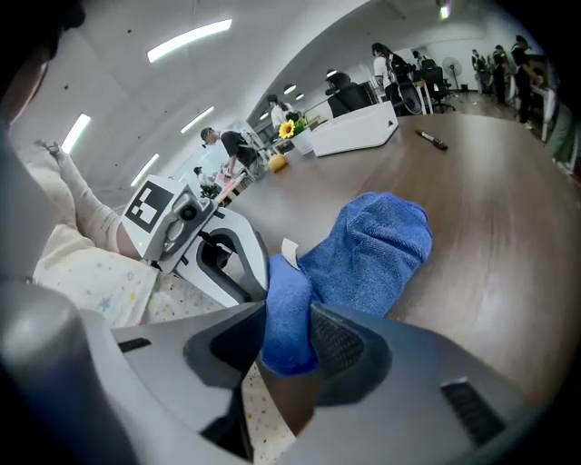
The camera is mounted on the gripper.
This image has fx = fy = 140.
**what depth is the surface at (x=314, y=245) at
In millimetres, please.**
I'd estimate 201 millimetres.

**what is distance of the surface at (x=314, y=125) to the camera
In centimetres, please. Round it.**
Somewhere near 259 centimetres.

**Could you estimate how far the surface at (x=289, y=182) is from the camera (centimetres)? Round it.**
Roughly 45 centimetres from the viewpoint.

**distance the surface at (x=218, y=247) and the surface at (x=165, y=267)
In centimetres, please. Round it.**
It comes to 7 centimetres.

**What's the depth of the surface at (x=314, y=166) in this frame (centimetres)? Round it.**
The camera is 42 centimetres from the surface at (x=314, y=166).

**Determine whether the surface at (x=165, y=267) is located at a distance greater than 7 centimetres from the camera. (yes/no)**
yes

